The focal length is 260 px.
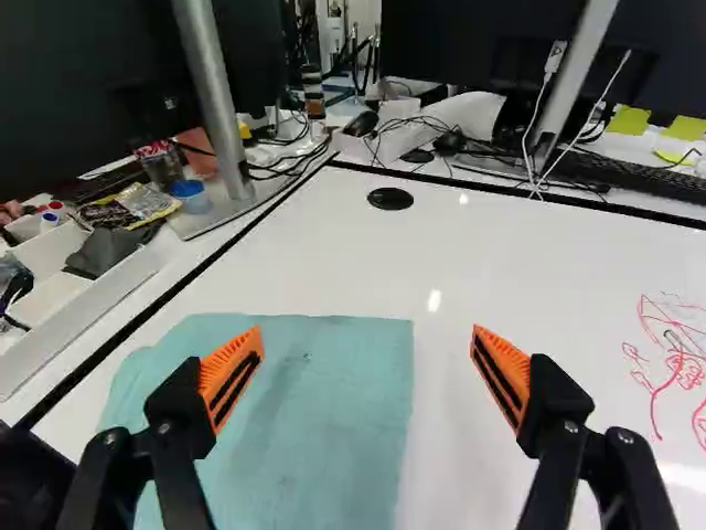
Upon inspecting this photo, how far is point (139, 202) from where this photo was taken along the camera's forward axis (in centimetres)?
50.5

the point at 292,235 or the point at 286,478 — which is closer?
the point at 286,478

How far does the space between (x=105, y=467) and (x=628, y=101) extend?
0.81 m

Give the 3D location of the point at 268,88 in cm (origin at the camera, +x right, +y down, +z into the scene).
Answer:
(-22.5, -44.8, 63.0)

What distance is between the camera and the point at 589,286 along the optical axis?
1.113 feet

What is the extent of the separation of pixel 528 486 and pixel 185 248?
52.4cm

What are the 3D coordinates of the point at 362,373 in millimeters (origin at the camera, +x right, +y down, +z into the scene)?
(0, 88, 236)

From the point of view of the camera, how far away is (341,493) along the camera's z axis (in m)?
0.17

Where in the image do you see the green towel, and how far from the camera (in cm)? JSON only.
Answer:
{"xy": [332, 443], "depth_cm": 19.4}

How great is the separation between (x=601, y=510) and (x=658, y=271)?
435mm

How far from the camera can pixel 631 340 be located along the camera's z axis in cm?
28.3

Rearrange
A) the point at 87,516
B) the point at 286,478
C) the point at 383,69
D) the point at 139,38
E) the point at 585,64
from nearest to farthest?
the point at 87,516, the point at 286,478, the point at 139,38, the point at 585,64, the point at 383,69

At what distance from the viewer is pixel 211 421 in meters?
0.12

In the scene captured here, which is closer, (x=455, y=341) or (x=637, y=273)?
(x=455, y=341)

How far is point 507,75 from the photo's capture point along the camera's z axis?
1.668ft

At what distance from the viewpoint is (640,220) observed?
1.499 feet

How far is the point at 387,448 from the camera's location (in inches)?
7.66

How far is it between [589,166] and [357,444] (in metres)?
0.67
